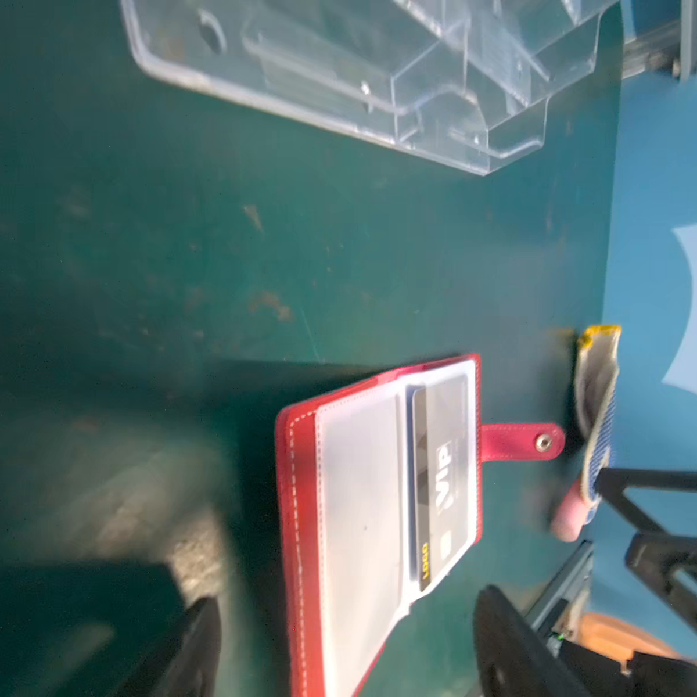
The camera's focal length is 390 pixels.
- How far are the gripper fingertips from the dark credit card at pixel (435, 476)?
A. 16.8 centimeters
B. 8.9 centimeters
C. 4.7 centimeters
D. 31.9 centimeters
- B.
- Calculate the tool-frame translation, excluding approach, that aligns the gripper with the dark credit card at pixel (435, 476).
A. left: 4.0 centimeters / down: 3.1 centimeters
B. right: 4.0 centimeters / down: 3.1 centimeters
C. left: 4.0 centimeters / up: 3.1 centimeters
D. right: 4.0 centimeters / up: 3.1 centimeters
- B.
